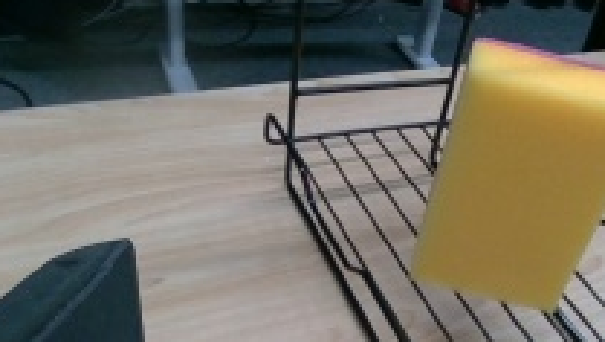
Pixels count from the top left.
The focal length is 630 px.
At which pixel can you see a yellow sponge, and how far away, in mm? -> 528,175, 242mm
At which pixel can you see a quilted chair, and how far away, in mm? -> I can't answer that: there isn't a quilted chair in the photo.
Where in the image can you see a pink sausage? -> I can't tell, because I don't see any pink sausage.
